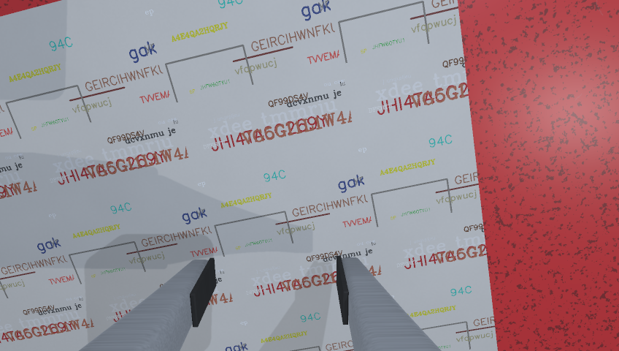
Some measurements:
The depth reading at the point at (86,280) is 147 mm.
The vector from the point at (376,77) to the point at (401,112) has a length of 15 mm.
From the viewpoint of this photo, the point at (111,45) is 124 mm away.
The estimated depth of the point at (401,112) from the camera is 127 mm.
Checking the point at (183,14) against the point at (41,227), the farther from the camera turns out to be the point at (41,227).
